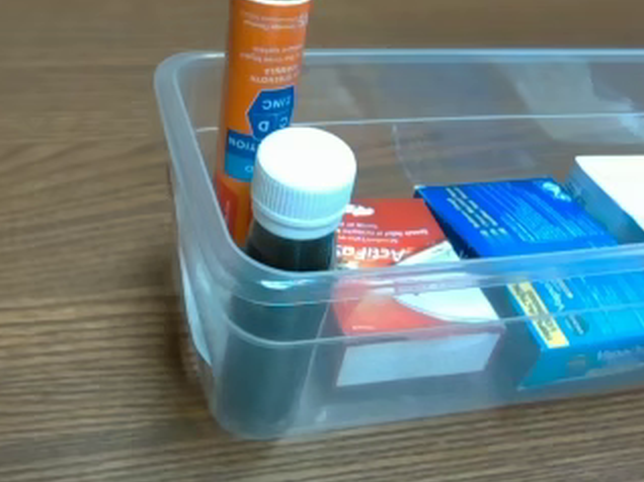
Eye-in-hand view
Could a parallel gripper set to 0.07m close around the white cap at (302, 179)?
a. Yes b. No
a.
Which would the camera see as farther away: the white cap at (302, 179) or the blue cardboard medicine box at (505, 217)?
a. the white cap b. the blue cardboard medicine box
b.
